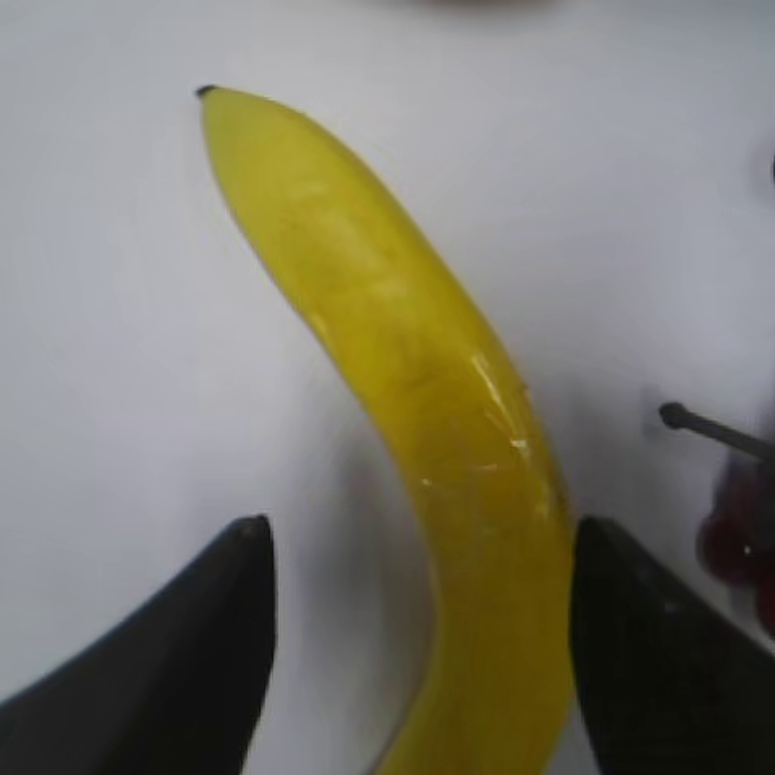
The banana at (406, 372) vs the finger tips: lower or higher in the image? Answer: The banana at (406, 372) is higher in the image.
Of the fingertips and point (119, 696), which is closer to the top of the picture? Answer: The fingertips are nearer the top of the picture than point (119, 696).
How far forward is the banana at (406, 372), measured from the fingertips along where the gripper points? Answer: I'd say 2.5 cm.
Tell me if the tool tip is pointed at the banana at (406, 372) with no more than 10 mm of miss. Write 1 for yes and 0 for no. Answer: 0
